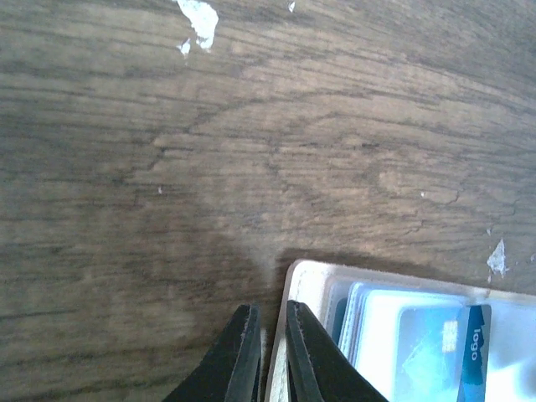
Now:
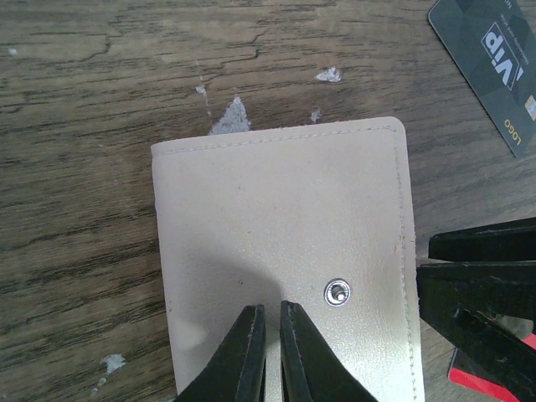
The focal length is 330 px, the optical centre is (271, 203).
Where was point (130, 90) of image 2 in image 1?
[461, 226]
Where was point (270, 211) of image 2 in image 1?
out of view
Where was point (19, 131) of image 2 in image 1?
[415, 243]
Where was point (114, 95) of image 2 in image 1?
[454, 228]
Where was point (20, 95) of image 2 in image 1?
[420, 221]
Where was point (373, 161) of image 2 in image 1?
out of view
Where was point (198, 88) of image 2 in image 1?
[487, 230]
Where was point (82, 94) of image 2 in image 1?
[442, 225]
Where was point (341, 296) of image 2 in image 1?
out of view
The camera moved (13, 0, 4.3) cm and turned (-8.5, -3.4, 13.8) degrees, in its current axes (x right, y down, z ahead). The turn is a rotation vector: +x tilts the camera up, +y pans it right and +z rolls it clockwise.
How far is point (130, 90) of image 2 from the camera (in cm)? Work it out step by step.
Match in image 1: (461, 226)
Lens distortion: small
Corrected for the turn = (461, 226) rotated by (8.5, 3.4, -13.8) degrees = (484, 127)
Parallax in x = 484 - 130 = 354 px
Pixels from centre = 484 - 271 = 213 px
Depth = (focal length × move right - pixels from centre × move ahead) / parallax = (330 × 13 - 213 × 4.3) / 354 = (4290 - 915.9) / 354 = 3374.1 / 354 = 9.5 cm
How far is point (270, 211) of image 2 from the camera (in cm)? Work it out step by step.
Match in image 1: out of view, so can't triangulate
Estimated depth ≈ 9.2 cm
